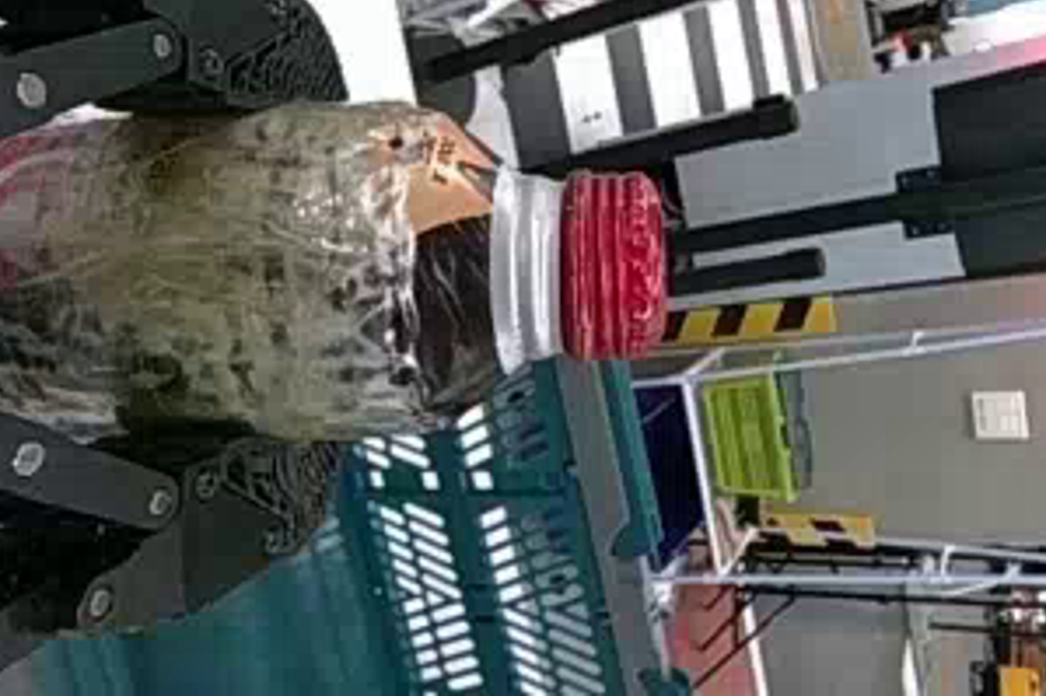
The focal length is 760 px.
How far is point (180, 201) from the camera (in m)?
0.141
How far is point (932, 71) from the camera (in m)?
1.945
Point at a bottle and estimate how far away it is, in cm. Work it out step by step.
Pixel: (281, 267)
Endpoints: (325, 106), (325, 438)
Apparent span = 438 − 106 = 332 px
Actual span ≈ 6.5 cm
Depth = focal length × actual span / apparent span = 760 × 6.5 / 332 = 14.9 cm
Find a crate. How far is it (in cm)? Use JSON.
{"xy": [474, 557], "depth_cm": 51.2}
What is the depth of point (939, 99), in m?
1.300
